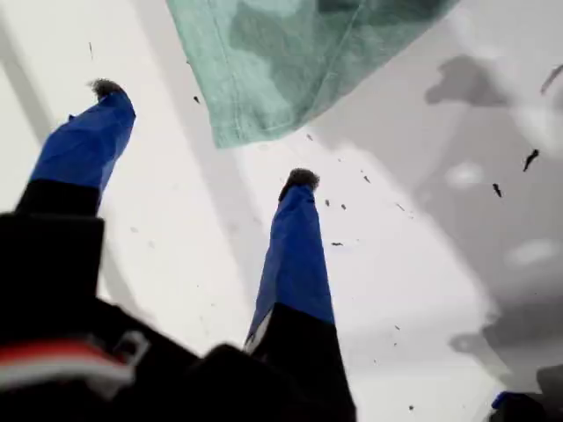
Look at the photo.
The scene depth at the spot at column 339, row 265 is 23.1 cm.
The scene depth at the spot at column 376, row 129 is 17.9 cm.
The scene depth at the spot at column 542, row 143 is 15.0 cm.
The scene depth at the spot at column 380, row 179 is 19.1 cm.
The scene depth at the spot at column 464, row 131 is 16.1 cm.
The scene depth at the spot at column 507, row 127 is 15.3 cm.
In camera coordinates, the spot at column 561, row 273 has a depth of 17.1 cm.
Going straight from the spot at column 561, row 273 to the spot at column 380, row 179 covers 7.9 cm.
